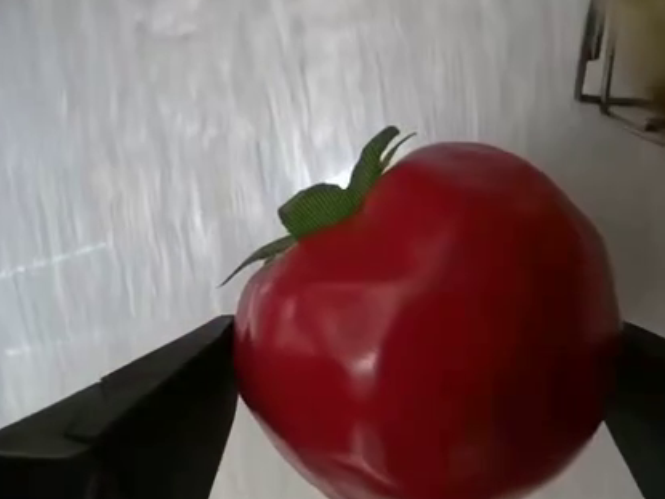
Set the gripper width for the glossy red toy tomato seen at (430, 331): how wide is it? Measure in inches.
It's about 2.5 in across.
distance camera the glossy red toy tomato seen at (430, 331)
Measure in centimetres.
Maybe 7.3 cm.
